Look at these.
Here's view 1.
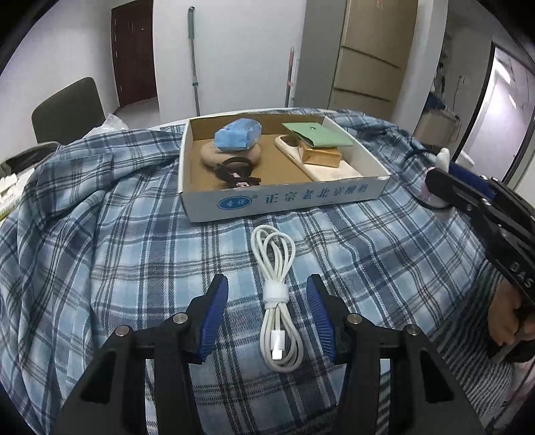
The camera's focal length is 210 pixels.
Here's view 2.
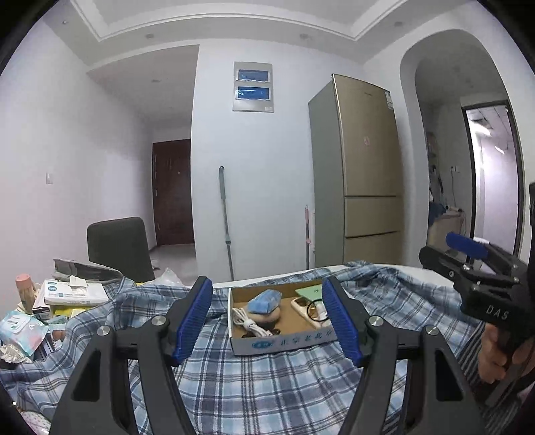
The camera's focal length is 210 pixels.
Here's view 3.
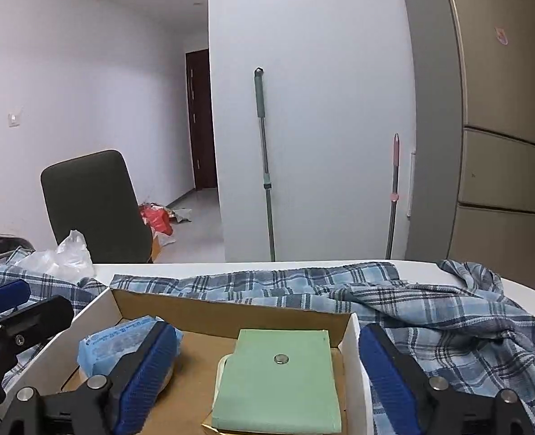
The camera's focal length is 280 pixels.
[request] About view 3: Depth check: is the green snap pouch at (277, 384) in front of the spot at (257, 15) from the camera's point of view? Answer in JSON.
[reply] {"result": true}
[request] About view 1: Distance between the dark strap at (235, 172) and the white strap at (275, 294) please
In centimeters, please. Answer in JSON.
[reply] {"result_cm": 13.6}
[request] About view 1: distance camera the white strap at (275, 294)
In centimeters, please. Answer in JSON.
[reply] {"result_cm": 14.1}
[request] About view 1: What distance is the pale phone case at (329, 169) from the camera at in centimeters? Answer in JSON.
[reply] {"result_cm": 25.7}
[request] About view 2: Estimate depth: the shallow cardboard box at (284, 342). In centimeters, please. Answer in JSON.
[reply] {"result_cm": 28.1}
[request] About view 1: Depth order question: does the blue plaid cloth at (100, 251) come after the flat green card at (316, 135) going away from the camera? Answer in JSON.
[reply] {"result": false}
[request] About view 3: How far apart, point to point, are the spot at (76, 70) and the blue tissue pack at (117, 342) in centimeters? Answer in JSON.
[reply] {"result_cm": 240.6}
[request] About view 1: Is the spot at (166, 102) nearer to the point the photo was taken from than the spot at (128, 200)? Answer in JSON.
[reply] {"result": false}
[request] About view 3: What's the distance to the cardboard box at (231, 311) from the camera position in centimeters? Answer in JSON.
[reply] {"result_cm": 22.3}
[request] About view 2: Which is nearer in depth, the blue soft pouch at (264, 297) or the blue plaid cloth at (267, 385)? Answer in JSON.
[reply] {"result": "blue plaid cloth"}
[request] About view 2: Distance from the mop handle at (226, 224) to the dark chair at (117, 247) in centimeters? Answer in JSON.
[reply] {"result_cm": 80.3}
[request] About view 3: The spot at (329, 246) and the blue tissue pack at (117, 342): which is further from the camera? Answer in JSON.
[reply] {"result": "spot at (329, 246)"}
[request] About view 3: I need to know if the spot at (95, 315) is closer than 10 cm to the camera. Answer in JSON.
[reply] {"result": false}
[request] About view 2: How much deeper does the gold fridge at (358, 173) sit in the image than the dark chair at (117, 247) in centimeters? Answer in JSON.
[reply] {"result_cm": 29.5}
